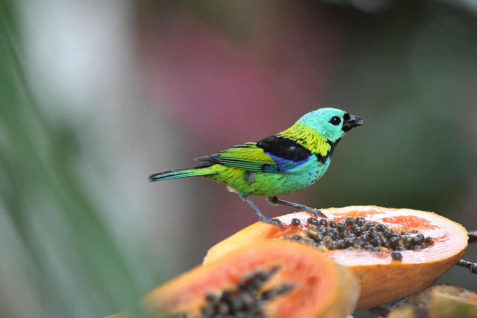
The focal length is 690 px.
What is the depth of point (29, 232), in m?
0.205
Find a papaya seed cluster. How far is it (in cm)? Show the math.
Pixel: (359, 236)
Opposite edges: (284, 236), (433, 242)
Size in the image = sqrt((433 - 284)^2 + (242 - 236)^2) = 149 px
Real size ≈ 8.3 cm
Depth = focal length * real size / size in the image = 690 * 8.3 / 149 = 38.4 cm
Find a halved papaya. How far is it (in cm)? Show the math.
Pixel: (370, 257)
Opposite edges: (211, 247), (463, 253)
Size in the image = sqrt((463 - 211)^2 + (253 - 247)^2) = 252 px
Real size ≈ 13.6 cm
Depth = focal length * real size / size in the image = 690 * 13.6 / 252 = 37.2 cm
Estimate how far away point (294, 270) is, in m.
0.318
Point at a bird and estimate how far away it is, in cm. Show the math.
Pixel: (276, 160)
Opposite edges: (150, 180), (362, 123)
Size in the image = sqrt((362 - 150)^2 + (180 - 123)^2) = 220 px
Real size ≈ 14.8 cm
Depth = focal length * real size / size in the image = 690 * 14.8 / 220 = 46.4 cm
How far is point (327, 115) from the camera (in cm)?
47.3
